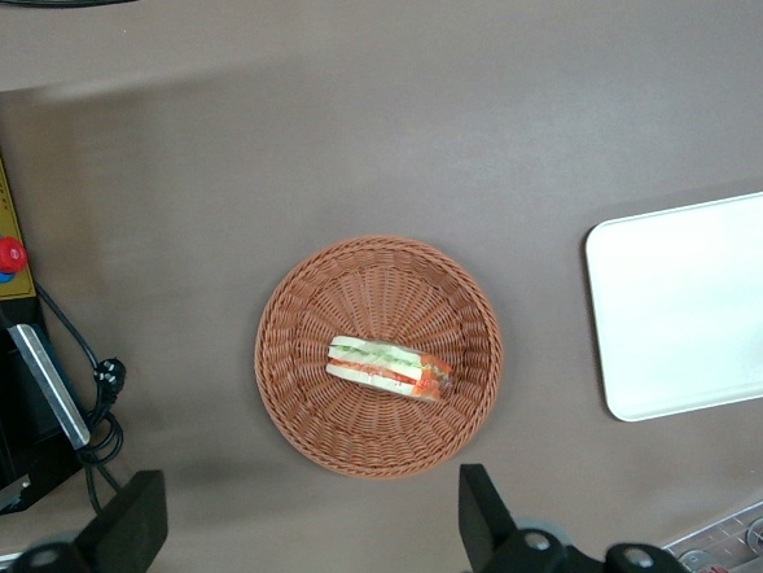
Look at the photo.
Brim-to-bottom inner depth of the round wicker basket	45mm
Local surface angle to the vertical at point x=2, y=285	1 degree
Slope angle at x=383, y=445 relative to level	52 degrees
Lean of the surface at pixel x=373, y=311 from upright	89 degrees
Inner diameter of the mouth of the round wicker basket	272mm
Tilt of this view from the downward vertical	4 degrees
